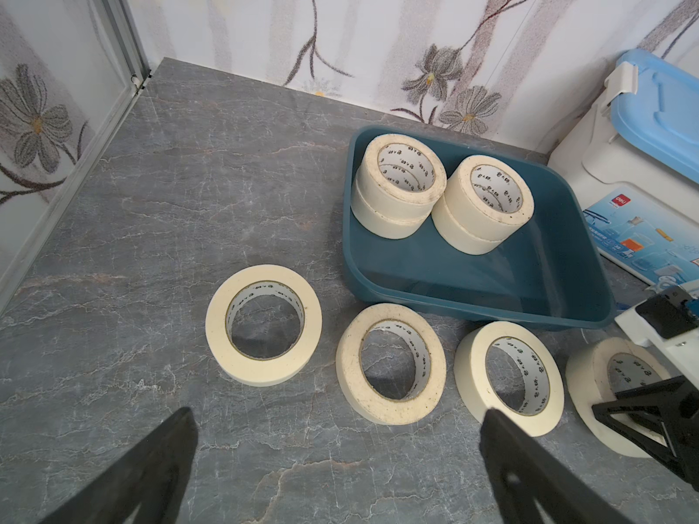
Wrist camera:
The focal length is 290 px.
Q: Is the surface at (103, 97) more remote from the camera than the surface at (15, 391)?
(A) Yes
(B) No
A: A
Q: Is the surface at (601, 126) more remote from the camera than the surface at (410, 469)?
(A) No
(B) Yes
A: B
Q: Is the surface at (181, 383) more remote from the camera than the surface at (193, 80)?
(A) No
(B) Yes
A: A
